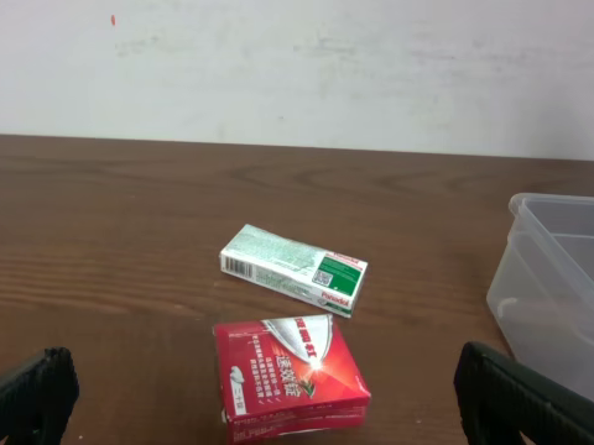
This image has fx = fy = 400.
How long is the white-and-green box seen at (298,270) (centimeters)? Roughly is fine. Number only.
12
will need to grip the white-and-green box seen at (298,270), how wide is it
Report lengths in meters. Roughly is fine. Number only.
0.05
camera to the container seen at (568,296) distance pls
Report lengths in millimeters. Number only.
239
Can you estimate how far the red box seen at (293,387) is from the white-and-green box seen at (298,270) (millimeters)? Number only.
115
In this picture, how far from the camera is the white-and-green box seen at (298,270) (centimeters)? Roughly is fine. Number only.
33
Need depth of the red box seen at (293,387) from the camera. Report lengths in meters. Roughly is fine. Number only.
0.23
